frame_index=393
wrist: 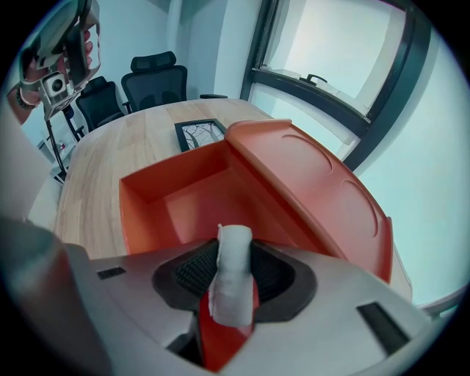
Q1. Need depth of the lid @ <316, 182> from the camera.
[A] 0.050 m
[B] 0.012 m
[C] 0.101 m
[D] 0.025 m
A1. C

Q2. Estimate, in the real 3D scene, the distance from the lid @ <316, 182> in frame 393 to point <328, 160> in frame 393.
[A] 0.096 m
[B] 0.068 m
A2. B

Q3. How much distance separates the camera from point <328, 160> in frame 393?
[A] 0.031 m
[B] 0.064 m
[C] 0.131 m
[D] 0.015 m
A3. C

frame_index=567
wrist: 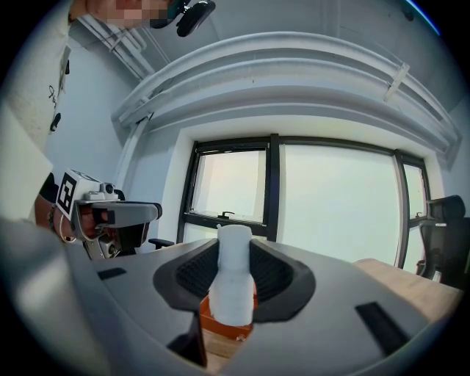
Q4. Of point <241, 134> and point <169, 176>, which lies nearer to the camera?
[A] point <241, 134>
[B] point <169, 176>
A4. B

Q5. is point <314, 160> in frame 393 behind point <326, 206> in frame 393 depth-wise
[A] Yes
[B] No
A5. A

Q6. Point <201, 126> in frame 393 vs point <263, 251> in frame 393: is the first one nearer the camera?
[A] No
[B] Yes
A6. A

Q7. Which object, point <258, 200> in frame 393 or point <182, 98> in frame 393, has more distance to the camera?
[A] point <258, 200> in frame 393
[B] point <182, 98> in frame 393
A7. B

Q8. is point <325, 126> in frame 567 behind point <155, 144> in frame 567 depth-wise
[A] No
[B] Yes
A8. A

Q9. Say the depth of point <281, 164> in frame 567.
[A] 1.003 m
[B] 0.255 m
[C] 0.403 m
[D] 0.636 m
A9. A

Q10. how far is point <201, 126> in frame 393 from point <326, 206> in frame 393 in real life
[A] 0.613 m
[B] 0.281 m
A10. B

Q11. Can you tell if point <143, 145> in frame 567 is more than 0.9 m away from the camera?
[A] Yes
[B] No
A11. A

